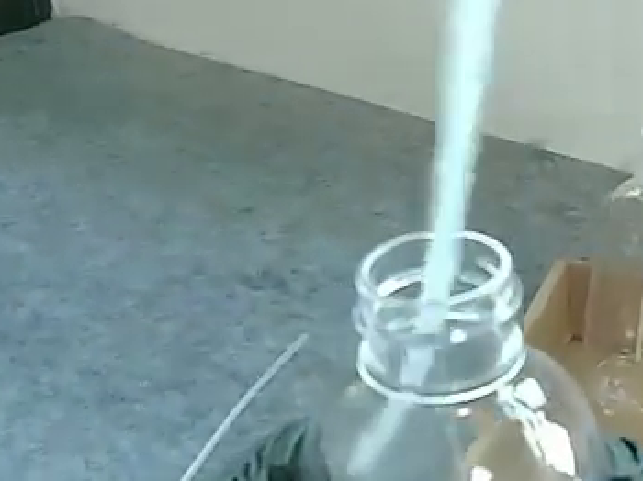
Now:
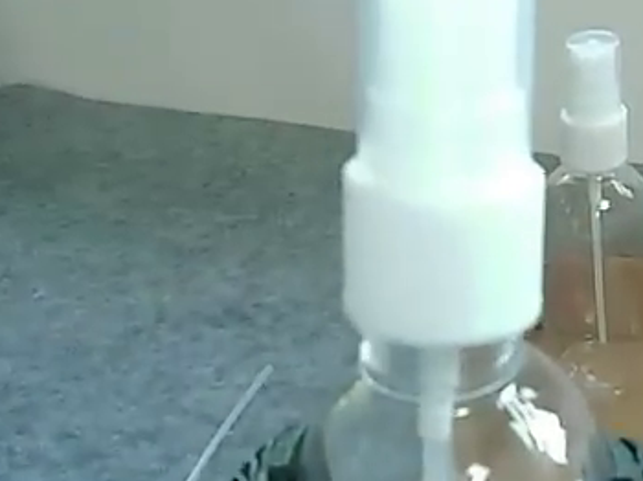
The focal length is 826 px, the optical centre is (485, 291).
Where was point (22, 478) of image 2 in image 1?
[45, 409]
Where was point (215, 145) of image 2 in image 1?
[267, 107]
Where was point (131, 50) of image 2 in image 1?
[195, 0]
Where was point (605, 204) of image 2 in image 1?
out of view
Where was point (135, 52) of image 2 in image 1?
[199, 3]
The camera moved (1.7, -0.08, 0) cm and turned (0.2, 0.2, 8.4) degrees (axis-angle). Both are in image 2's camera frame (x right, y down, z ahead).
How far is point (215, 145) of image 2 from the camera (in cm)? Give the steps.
Same point in image 1: (267, 107)
Lens distortion: small
Corrected for the turn = (267, 107) rotated by (-0.2, -0.2, -8.4) degrees = (240, 144)
Parallax in x = 240 - 215 = 25 px
Pixels from centre = 240 - 485 = -245 px
Depth = (focal length * move right - pixels from centre * move ahead) / parallax = (826 * 1.7 - (-245) * 0) / 25 = (1404.2 - 0) / 25 = 1404.2 / 25 = 56.2 cm
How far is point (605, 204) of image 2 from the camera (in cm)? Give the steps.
Same point in image 1: out of view, so can't triangulate
Depth ~ 28.0 cm
